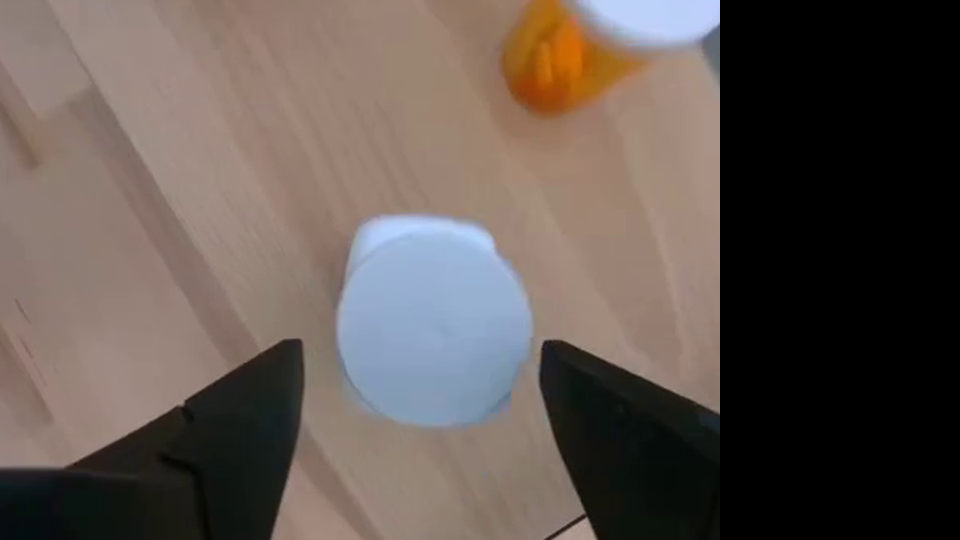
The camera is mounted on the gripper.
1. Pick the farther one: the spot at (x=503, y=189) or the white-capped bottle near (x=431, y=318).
The spot at (x=503, y=189)
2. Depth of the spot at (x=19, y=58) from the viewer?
330 mm
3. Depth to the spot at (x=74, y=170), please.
331 mm
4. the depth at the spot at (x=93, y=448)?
331 mm
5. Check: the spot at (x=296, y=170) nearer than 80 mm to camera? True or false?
False
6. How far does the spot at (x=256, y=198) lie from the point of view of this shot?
186 mm
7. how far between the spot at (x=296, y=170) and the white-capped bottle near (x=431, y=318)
105 mm
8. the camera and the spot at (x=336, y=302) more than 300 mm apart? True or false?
False
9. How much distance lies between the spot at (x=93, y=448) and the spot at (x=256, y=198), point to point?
238 mm
